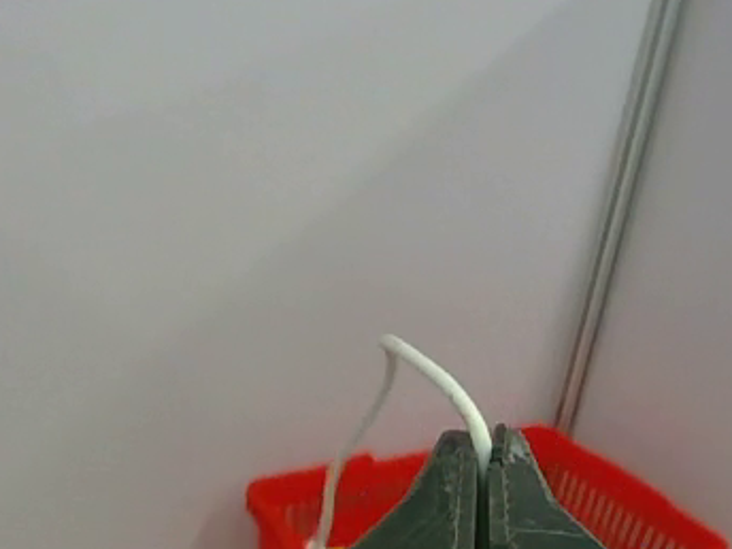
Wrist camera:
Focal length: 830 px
Q1. Less than 0.5 m from the camera: is that where pixel (x=594, y=343) is?
A: Yes
B: No
A1. B

Q2. Is the gap between the camera and pixel (x=226, y=464) smaller than 1 m?
A: No
B: Yes
A2. B

Q3. Checking: how far is pixel (x=194, y=524) from my camera right now?
A: 0.860 m
B: 0.515 m
A3. A

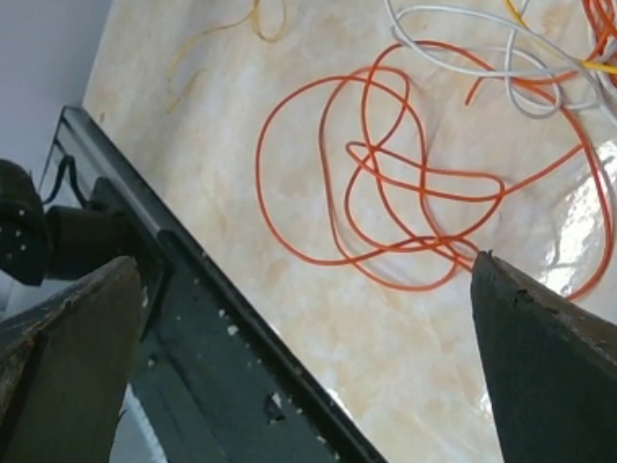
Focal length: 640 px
Q4. Less than 0.6 m from the camera: is that where pixel (x=505, y=87) is?
A: Yes
B: No
A4. A

Q5. Is the gap between the camera and pixel (x=108, y=7) smaller than 0.5 m?
A: No
B: Yes
A5. A

Q6. Checking: how far is pixel (x=108, y=385) from my camera right now?
A: 0.126 m
B: 0.085 m
A6. A

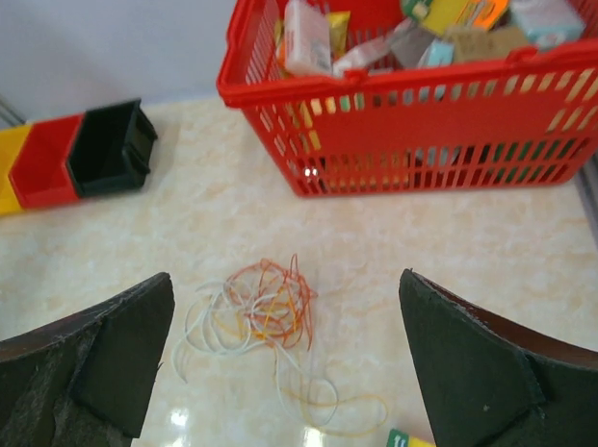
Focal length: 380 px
Q7. Less than 0.91 m from the camera: is that where pixel (x=518, y=244) is?
A: Yes
B: No
A7. A

Q8. Is the gap between the camera and pixel (x=225, y=256) smaller than 1.4 m?
A: No
B: Yes
A8. B

Q9. Checking: how far is pixel (x=430, y=92) from my camera right now?
A: 0.373 m
B: 0.179 m
A9. A

